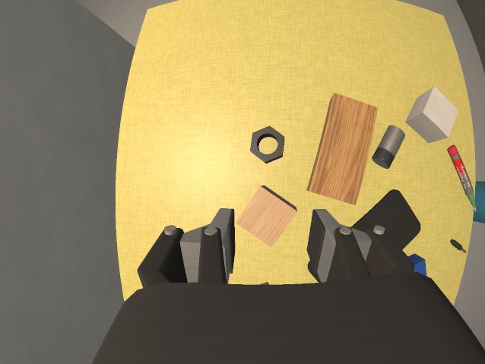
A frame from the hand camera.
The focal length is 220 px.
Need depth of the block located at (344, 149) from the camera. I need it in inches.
9.1in

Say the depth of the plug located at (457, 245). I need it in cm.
21.1cm

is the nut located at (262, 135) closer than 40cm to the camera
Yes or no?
yes

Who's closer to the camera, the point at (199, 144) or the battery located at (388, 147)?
the battery located at (388, 147)

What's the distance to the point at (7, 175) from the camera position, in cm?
20.7cm

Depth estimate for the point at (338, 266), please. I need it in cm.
6.3cm

